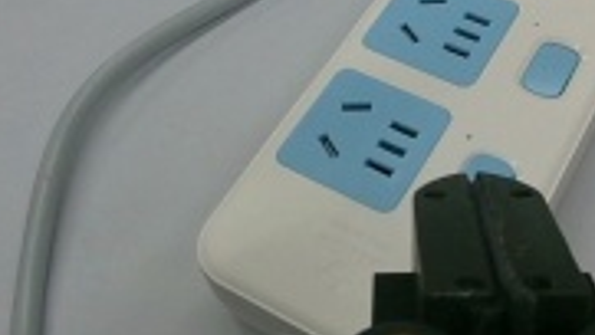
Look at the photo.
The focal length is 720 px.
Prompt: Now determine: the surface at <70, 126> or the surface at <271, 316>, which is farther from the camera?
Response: surface at <70, 126>

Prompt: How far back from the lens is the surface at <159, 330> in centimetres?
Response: 19.5

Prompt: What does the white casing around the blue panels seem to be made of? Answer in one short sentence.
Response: It seems to be made of plastic.

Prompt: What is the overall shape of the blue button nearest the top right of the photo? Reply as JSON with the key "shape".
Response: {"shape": "rounded rectangle"}

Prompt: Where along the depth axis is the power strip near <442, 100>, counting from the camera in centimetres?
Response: 18.2

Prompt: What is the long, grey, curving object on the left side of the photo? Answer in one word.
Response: Cable

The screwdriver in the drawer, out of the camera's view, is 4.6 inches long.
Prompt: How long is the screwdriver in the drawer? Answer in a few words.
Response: 4.6 inches long

